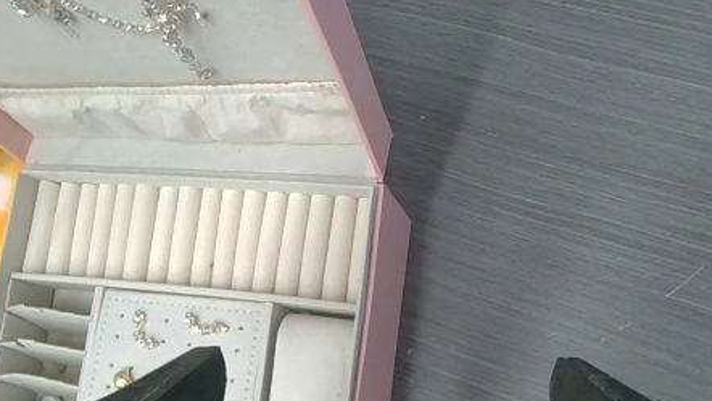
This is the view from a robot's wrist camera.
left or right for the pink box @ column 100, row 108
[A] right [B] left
[B]
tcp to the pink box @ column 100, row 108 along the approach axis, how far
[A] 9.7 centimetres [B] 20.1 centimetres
[B]
